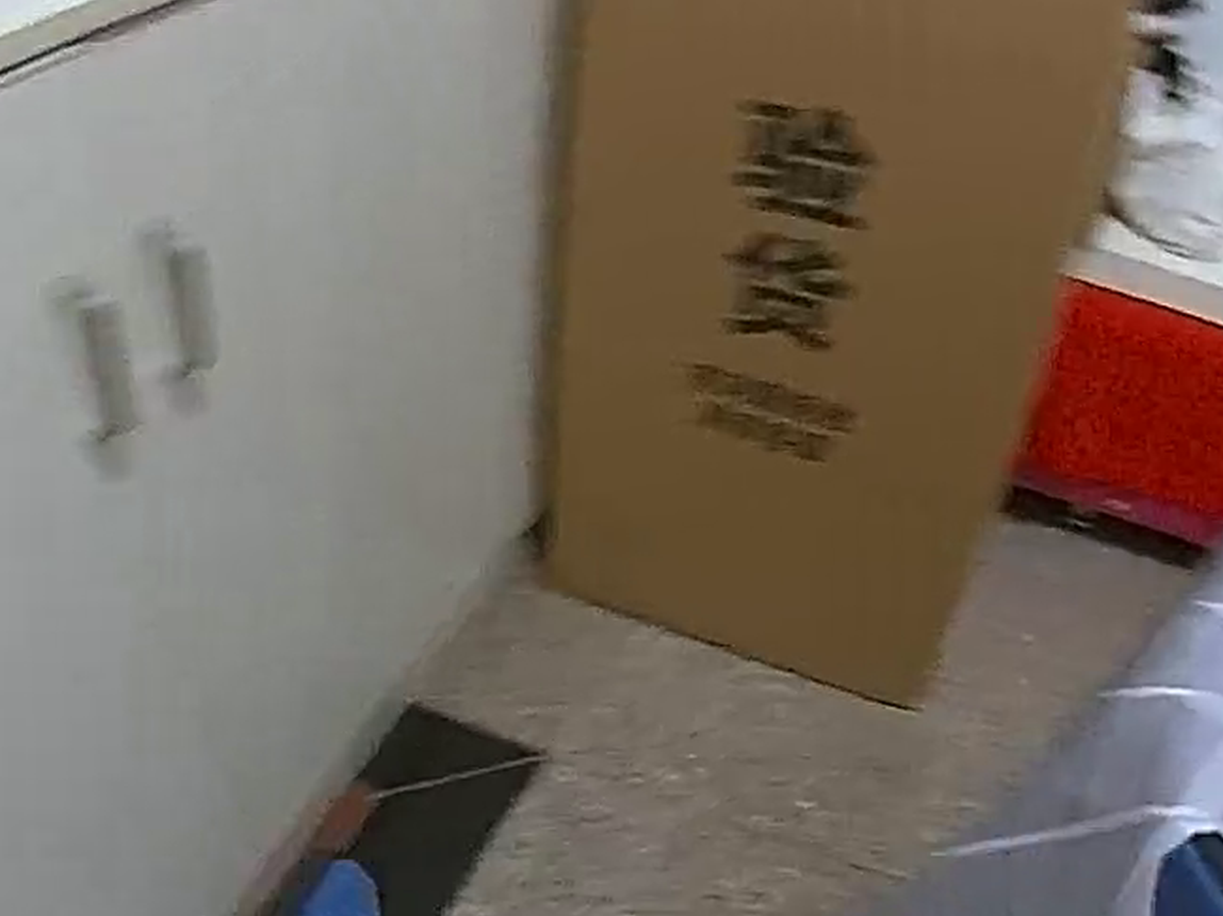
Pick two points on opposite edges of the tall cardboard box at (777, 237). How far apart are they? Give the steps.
Real size ≈ 42.9 cm
Endpoints: (568, 192), (1056, 297)
Apparent size = √((1056 - 568)² + (297 - 192)²) = 499 px
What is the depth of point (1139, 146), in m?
1.24
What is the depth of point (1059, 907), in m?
0.27
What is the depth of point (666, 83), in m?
0.89
